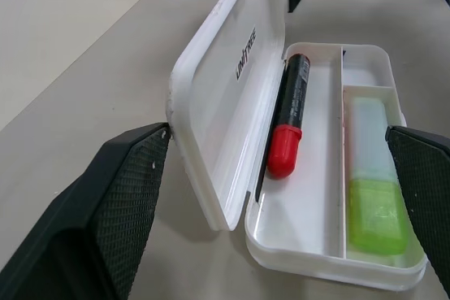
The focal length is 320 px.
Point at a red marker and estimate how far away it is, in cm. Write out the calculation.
Pixel: (286, 138)
Endpoints: (277, 113), (301, 119)
Span in pixels = √((301 - 277)² + (119 - 113)²) = 25 px
True span ≈ 1.6 cm
Depth = focal length · true span / span in pixels = 320 · 1.6 / 25 = 20.5 cm
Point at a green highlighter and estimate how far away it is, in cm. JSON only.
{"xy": [378, 219], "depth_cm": 15.5}
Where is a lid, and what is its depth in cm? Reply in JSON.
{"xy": [227, 73], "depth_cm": 15.1}
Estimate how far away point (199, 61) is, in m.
0.109
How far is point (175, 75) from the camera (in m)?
0.100
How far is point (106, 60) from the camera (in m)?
0.312
